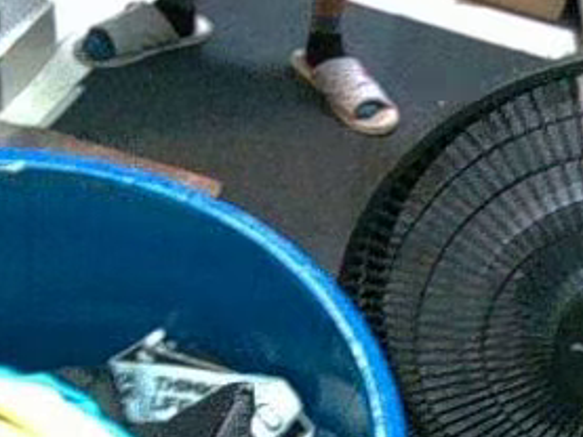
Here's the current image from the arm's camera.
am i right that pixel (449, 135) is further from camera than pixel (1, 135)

No

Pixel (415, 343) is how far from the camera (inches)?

19.6 in

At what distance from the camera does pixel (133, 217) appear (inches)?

17.7 in

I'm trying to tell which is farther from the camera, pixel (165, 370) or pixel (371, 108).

Pixel (371, 108)

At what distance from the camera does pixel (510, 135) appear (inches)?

17.7 in

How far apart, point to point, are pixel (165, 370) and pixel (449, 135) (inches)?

7.7 in

